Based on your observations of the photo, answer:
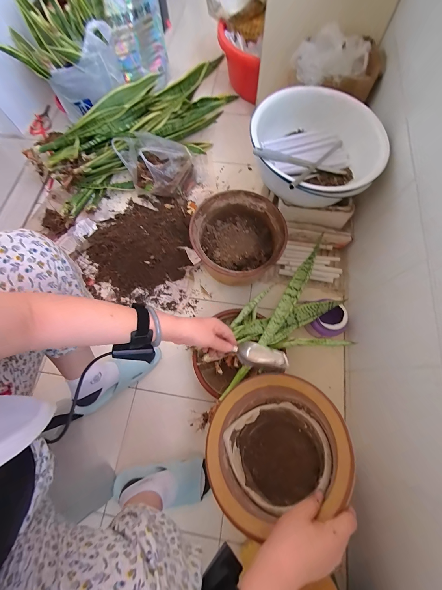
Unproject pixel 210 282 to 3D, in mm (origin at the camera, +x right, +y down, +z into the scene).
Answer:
(-36, -43, 786)

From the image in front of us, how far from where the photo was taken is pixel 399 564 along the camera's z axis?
1.452 feet

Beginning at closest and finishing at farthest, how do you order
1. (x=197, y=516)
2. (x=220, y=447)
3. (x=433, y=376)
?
(x=433, y=376) → (x=220, y=447) → (x=197, y=516)

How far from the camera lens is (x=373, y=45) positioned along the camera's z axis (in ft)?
2.385

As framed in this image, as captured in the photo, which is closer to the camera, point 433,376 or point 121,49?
point 433,376

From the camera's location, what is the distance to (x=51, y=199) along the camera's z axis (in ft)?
3.047

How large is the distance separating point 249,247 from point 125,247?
410mm

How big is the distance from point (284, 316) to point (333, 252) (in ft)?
1.187

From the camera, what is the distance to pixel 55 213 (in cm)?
86.2

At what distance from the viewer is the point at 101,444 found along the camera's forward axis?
0.647 meters

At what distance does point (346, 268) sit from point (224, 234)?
42.5cm

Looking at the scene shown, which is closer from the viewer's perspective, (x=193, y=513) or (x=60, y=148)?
(x=193, y=513)

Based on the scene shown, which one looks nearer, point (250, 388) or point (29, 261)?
point (29, 261)

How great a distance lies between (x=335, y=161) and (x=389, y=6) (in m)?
0.505

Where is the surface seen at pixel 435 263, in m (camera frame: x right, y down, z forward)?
(0.398, -0.059, 0.435)

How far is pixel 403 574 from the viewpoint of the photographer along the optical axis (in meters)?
0.430

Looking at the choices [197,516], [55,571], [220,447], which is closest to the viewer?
[55,571]

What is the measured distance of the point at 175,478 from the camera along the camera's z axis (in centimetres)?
57.0

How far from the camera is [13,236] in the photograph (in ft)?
1.146

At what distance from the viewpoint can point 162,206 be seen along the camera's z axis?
87.5cm

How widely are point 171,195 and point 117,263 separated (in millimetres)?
321

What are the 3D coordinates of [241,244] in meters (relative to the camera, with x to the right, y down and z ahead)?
(0.061, -0.150, 0.696)

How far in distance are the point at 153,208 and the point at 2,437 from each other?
0.796 m
